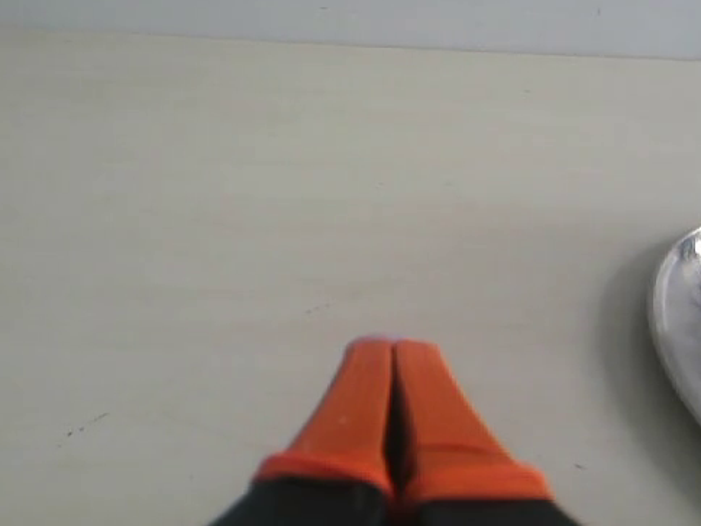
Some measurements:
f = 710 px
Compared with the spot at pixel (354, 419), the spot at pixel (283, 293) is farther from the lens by 11.7 inches.
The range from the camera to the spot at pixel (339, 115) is 21.3 inches.
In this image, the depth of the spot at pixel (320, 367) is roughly 13.7 inches.
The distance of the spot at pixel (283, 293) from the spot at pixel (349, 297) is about 1.4 inches.
